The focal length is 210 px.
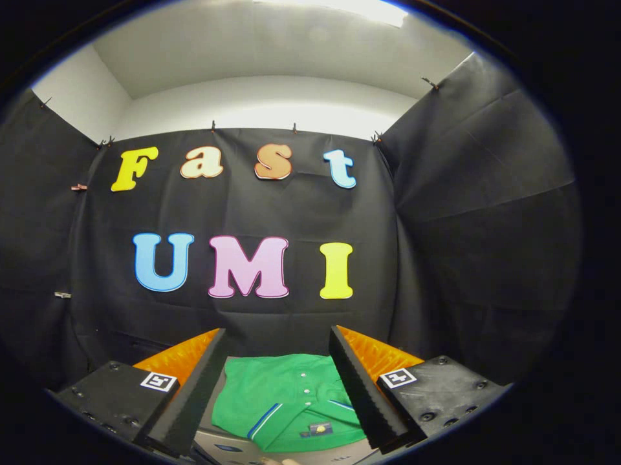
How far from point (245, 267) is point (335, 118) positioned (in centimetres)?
148.7

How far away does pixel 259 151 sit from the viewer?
106.7 cm

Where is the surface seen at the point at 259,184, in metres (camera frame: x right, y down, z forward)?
(-0.251, -0.279, 1.012)

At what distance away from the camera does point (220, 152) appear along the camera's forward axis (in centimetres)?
101.4

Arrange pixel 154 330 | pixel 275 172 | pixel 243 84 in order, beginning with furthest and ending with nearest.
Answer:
1. pixel 243 84
2. pixel 275 172
3. pixel 154 330

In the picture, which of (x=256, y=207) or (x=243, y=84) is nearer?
(x=256, y=207)

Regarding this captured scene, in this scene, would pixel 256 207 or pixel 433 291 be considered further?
pixel 256 207

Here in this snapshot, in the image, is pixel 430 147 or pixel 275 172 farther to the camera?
pixel 275 172

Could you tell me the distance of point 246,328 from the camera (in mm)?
800

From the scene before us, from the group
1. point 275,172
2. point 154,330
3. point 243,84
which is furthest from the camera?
point 243,84

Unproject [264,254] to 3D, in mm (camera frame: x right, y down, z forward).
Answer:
(-201, 110, 918)

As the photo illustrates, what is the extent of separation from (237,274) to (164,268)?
0.35 meters

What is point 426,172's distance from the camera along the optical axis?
0.81 m

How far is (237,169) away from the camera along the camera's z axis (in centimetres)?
100.7

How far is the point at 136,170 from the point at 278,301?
3.742ft

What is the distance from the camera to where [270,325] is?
0.83 meters

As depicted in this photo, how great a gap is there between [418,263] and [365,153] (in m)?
0.79

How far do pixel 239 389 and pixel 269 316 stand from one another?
590 millimetres

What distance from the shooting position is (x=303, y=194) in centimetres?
104.5

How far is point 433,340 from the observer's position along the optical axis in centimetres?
68.6

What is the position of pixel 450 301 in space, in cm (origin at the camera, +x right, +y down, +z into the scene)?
(56.7, 29.3, 65.6)

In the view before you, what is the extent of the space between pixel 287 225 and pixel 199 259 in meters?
0.45

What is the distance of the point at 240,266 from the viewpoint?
2.872 feet
